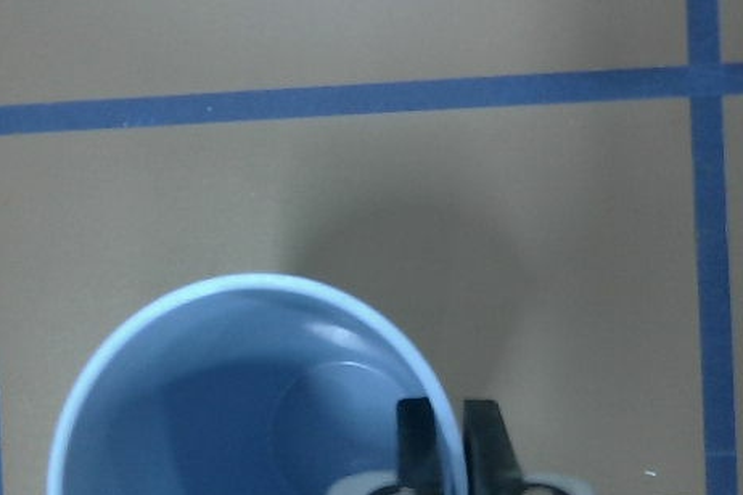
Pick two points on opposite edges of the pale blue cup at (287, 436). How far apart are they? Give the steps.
True size ≈ 8.2 cm
Edge pixels: (53, 438), (460, 435)
Apparent size = √((460 - 53)² + (438 - 435)²) = 407 px
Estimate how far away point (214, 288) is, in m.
0.15
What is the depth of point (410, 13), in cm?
23.9
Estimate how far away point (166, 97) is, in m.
0.24
